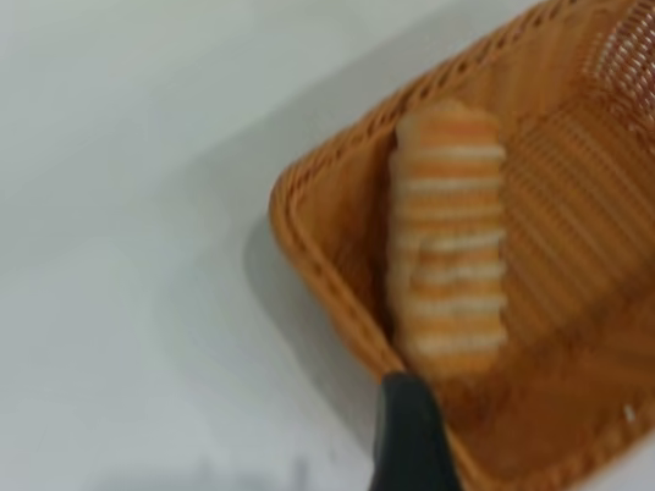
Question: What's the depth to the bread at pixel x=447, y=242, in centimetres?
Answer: 38.6 cm

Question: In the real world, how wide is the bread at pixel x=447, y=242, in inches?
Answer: 2.3 in

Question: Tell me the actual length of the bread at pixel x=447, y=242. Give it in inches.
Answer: 5.8 in

